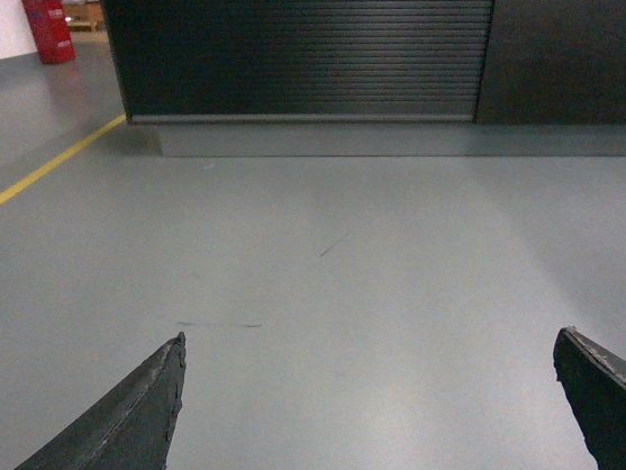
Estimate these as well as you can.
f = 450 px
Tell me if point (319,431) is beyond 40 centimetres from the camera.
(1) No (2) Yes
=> 2
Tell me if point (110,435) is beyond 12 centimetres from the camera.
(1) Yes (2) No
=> 2
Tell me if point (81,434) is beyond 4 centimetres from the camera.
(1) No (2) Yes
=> 2
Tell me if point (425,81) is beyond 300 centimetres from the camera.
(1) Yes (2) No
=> 2
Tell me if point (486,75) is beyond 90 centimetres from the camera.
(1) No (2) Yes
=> 2
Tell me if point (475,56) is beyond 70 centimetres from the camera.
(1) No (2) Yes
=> 2
